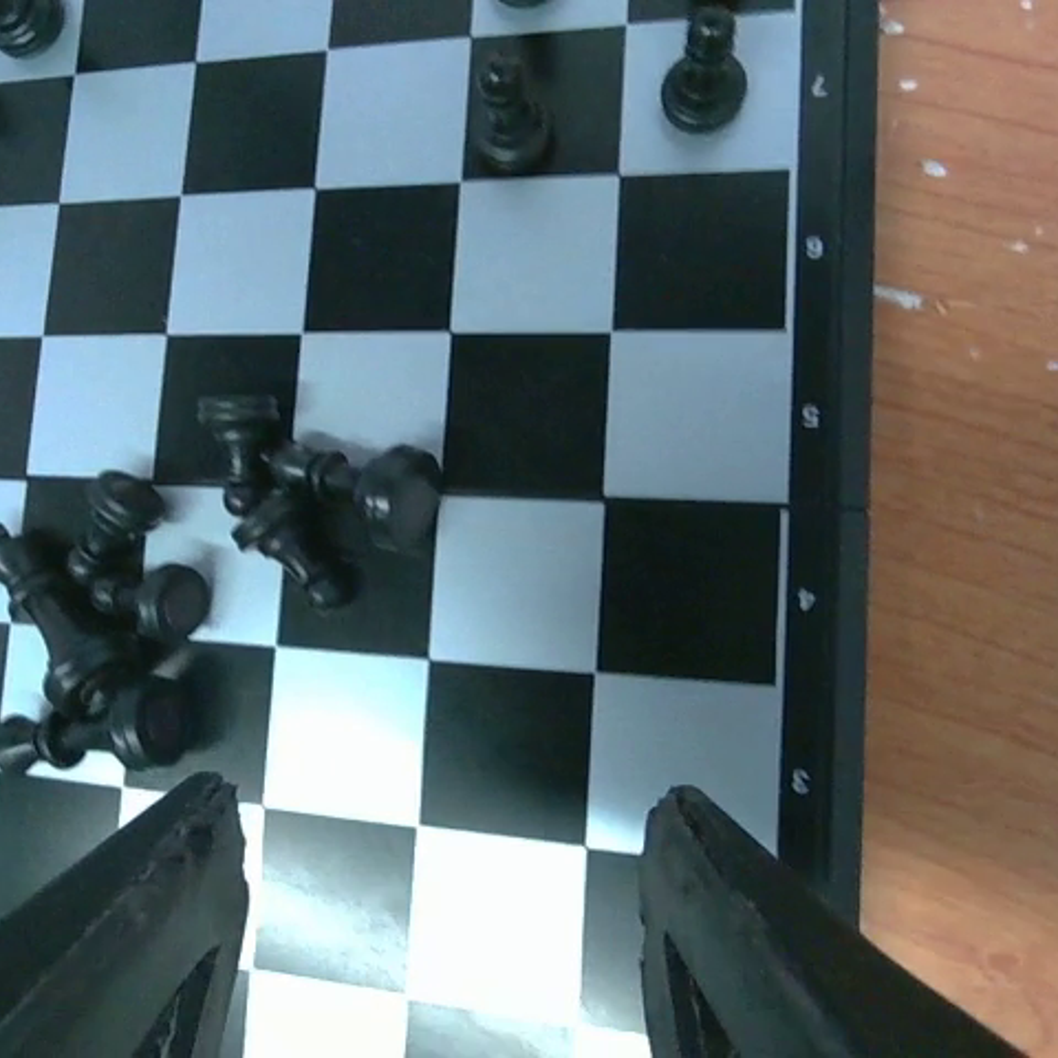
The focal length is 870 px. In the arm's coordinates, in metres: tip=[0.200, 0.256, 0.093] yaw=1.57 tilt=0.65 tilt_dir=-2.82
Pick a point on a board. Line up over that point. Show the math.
Board: pixel (217, 197)
Going straight down, the gripper lands at: (541, 743)
Error right in the picture ~ -0.067 m
Error up in the picture ~ 0.115 m
Picture right, in the arm's axes = (cos(yaw), sin(yaw)) = (cos(1.57), sin(1.57)) = (0.001, 1.000)
Picture up, in the arm's axes = (-sin(yaw), cos(yaw)) = (-1.000, 0.001)
Move = error right * picture right + error up * picture up = -0.067 * (0.001, 1.000) + 0.115 * (-1.000, 0.001) = (-0.115, -0.067) m
New position = tip + move = (0.200, 0.256) + (-0.115, -0.067) = (0.085, 0.189) m
Length of the move = sqrt((-0.115)**2 + (-0.067)**2) = 0.133 m
Lined up to begin with (within 0.02 m)? 0.133 >= 0.02, so no
